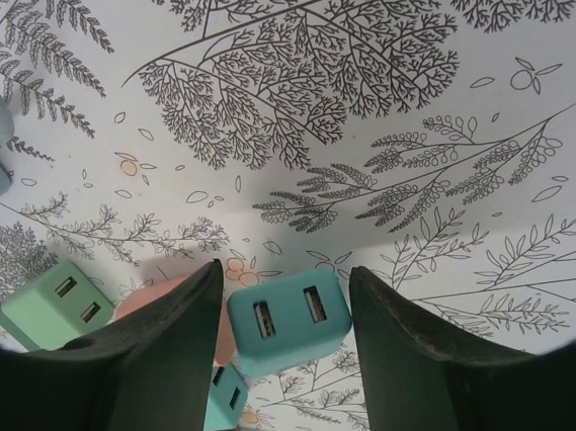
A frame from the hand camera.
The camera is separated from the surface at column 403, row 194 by 14.5cm.
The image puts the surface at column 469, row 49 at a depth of 11.8cm.
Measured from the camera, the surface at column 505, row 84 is 12.0cm away.
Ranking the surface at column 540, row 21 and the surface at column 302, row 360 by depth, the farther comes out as the surface at column 302, row 360.
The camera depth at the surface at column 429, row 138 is 13.3cm.
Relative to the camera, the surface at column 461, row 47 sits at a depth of 11.8cm.
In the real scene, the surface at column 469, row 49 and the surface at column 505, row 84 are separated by 1.6cm, point to point.
